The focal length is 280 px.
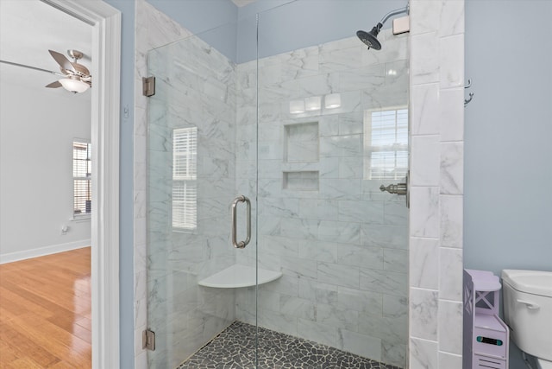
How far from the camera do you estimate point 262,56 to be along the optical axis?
1605mm

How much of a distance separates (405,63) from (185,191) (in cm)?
128

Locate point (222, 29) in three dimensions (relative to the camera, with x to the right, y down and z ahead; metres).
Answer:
(-0.33, -0.93, 1.70)

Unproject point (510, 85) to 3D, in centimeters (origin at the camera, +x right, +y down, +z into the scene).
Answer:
(125, -53, 150)

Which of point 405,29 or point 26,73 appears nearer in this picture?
point 405,29

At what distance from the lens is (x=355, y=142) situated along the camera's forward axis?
1.42 metres

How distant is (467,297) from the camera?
4.51 feet

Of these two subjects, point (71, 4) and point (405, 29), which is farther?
point (71, 4)

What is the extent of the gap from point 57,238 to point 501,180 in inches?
231

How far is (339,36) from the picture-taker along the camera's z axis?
5.60ft

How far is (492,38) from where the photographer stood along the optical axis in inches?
60.3

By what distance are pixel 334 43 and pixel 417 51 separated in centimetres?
72

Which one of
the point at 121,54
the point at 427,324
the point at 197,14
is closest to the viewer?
the point at 427,324

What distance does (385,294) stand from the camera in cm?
135

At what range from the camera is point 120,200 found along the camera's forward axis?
4.93ft

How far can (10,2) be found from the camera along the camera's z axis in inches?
88.0

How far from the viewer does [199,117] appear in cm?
161

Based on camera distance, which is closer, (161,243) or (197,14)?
(161,243)

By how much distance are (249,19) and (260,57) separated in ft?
0.94

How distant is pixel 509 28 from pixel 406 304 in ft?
5.05

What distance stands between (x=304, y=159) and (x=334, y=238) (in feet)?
1.50

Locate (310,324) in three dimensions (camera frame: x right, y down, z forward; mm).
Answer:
(194, 778, 1562)

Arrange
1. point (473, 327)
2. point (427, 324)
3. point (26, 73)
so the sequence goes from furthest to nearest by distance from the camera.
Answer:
point (26, 73) → point (473, 327) → point (427, 324)
